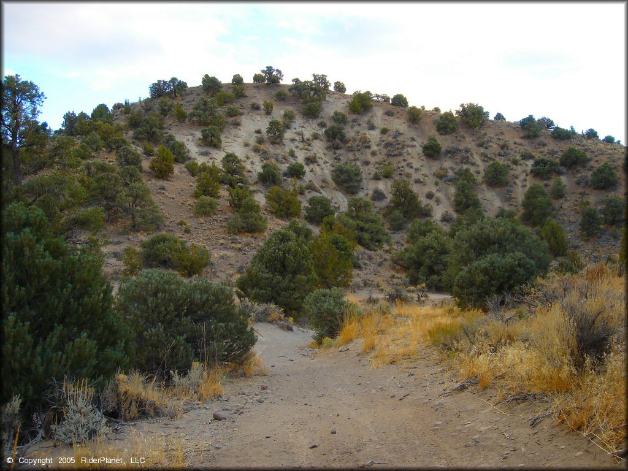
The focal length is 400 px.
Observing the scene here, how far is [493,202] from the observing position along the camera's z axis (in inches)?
1977

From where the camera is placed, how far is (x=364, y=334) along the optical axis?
10609 mm

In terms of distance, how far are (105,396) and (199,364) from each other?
2.11m

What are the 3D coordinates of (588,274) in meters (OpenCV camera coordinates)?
(7.95, 1.13, 11.61)

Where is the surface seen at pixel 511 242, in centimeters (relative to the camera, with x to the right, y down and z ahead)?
(693, 25, 1404)

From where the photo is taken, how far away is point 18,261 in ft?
15.3

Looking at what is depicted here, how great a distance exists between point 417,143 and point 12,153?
176ft

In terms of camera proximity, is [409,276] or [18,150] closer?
[18,150]

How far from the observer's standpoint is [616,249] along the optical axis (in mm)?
38094

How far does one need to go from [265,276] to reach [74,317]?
13.5 meters

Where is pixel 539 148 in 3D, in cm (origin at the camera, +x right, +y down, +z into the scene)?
(3225, -1242, 5734)

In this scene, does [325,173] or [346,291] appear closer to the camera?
[346,291]

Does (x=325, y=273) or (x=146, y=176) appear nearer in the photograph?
(x=325, y=273)

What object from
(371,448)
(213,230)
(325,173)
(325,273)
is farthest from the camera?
(325,173)

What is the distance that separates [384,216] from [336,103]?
28.3 meters

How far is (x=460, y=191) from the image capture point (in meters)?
50.0

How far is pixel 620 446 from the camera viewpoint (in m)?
3.01

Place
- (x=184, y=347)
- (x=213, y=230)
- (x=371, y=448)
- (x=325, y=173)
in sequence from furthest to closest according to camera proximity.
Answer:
(x=325, y=173)
(x=213, y=230)
(x=184, y=347)
(x=371, y=448)

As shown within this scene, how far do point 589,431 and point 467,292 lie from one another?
971 cm

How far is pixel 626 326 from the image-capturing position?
429cm

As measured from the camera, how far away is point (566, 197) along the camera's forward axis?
4850cm

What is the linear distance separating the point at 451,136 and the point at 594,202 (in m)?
21.6

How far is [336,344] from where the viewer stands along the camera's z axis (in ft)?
36.2
